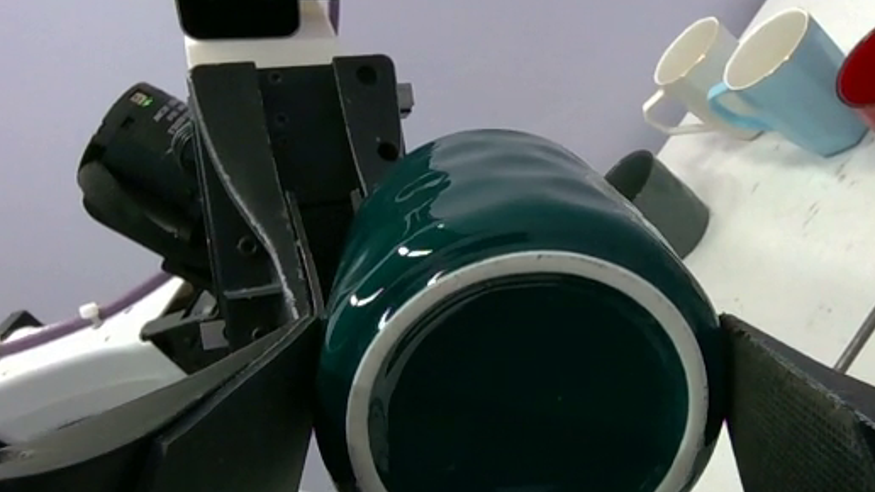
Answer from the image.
Is the light blue cup seen at (777, 85) under 10 centimetres across? Answer in JSON.
Answer:
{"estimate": true}
Which way does the dark teal cup seen at (521, 377) need to move relative to the camera to reach the light blue cup seen at (777, 85), farther or closer? Answer in JSON.
Answer:
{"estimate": "farther"}
Compared to the dark teal cup seen at (521, 377), is the light blue cup seen at (777, 85) more to the left or to the right in this photo? Answer in JSON.
Answer:
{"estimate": "right"}
